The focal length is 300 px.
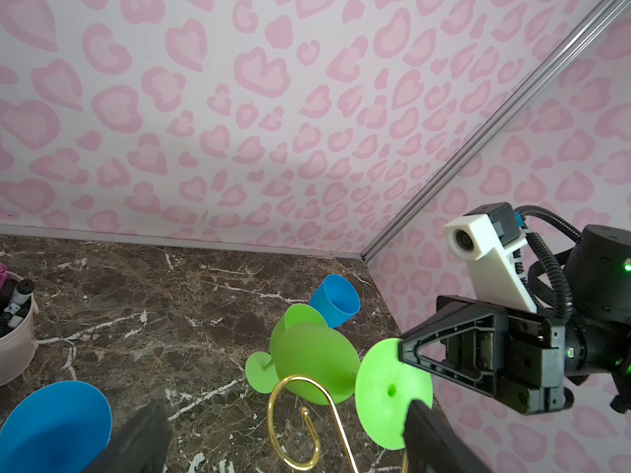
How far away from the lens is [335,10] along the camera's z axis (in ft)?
1.578

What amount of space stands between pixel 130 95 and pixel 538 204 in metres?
0.854

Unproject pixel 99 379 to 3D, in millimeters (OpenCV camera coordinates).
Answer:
(-316, 196, 408)

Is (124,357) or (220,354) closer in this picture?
(124,357)

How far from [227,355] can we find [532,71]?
0.885 metres

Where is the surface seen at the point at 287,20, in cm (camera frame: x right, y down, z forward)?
(-4.4, -30.4, 45.9)

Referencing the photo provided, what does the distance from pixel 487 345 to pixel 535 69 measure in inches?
29.61

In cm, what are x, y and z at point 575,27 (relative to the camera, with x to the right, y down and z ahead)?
(53.7, -40.7, 70.0)

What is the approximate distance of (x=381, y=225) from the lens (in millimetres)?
1001

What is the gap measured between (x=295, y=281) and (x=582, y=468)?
2.249 feet

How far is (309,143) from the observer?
640mm

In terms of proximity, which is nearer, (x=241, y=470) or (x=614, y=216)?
(x=241, y=470)

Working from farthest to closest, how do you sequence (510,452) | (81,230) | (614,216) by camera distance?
(510,452) → (614,216) → (81,230)

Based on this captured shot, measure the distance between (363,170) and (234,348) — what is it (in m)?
0.493

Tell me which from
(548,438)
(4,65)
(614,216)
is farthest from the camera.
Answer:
(548,438)

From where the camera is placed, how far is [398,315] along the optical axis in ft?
3.266

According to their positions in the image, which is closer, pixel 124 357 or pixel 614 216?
pixel 124 357

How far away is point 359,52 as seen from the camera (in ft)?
1.790

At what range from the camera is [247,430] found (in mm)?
483

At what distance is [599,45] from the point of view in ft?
2.273

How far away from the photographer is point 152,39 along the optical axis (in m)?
0.397

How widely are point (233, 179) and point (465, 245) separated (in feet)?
1.550

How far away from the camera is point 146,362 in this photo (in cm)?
45.7
